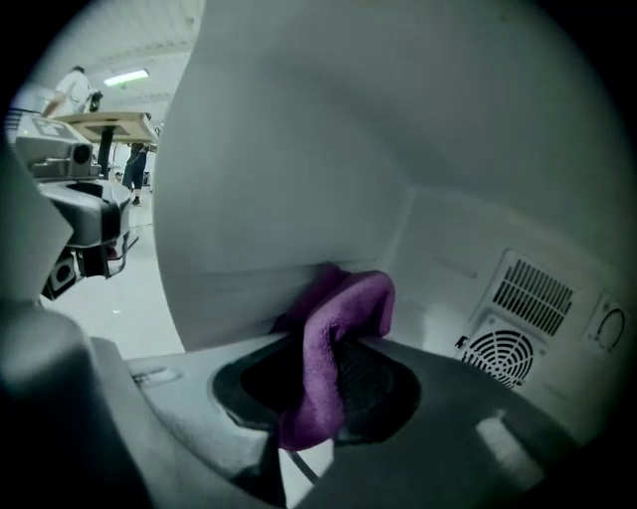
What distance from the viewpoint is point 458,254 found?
12.2 centimetres

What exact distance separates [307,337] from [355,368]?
3.5 centimetres

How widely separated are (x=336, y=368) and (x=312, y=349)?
0.93 inches

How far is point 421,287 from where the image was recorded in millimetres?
146

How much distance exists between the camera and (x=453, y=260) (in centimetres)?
12.5

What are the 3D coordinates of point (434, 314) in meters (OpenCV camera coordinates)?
(0.122, 0.062, 0.132)

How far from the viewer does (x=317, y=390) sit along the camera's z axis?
80 mm

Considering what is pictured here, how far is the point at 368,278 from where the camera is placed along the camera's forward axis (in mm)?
102

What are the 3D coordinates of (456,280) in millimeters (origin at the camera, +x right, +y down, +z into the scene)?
(138, 24, 121)

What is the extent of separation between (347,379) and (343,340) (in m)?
0.027

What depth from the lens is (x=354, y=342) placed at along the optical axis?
0.082 metres

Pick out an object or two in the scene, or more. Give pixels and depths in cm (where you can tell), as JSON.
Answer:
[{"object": "round fan grille", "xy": [494, 353]}, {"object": "crumpled purple terry cloth", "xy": [342, 309], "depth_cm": 9.2}, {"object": "slotted grille", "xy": [532, 290]}]

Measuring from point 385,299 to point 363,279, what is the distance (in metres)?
0.024

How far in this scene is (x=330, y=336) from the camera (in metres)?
0.086

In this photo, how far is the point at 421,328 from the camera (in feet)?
0.453
